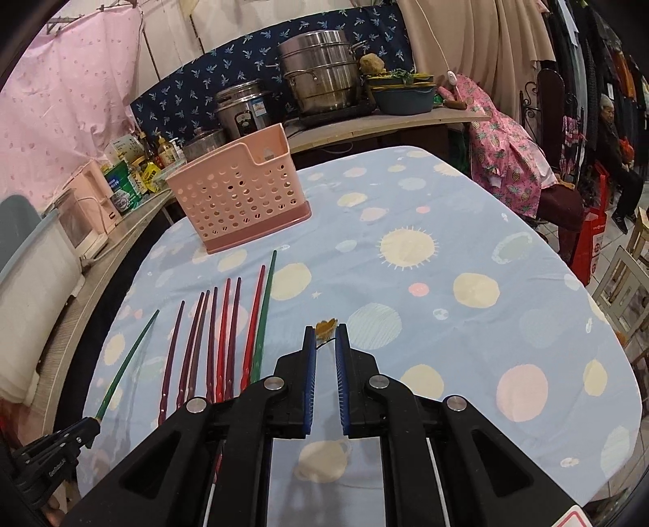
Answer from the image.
Query: how much further back is the point at 217,192 compared to the point at 391,357
Round it.
Result: 0.14 m
Query: Which one is closer to the lens, the point at 140,184 or the point at 353,232, in this image?
Result: the point at 353,232
Query: If I drew a straight line from the point at 391,357 to the point at 286,253, how long would it be? Round it.
Result: 0.19 m
Query: depth of the point at 297,198
Round it.
Result: 0.36 m
Query: Check: the point at 286,253 nearer than 0.7 m to camera? (Y/N)
Result: Y
Query: Is the point at 332,441 less than 0.083 m from the camera? (Y/N)
Result: N
Query: Distance from the point at 140,184 to the point at 353,232? Round it.
Result: 1.02 m
Query: Measure how far the point at 217,192 and the point at 332,441 are from each other. Round it.
Result: 0.33 m
